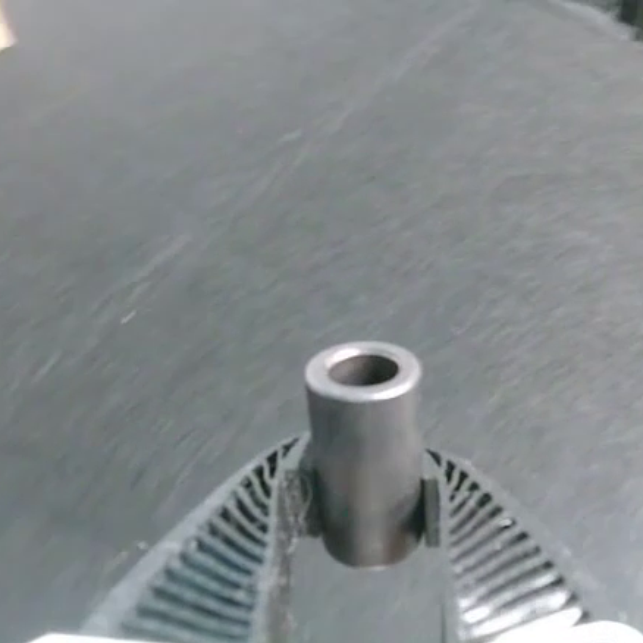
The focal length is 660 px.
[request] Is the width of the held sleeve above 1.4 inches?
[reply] no
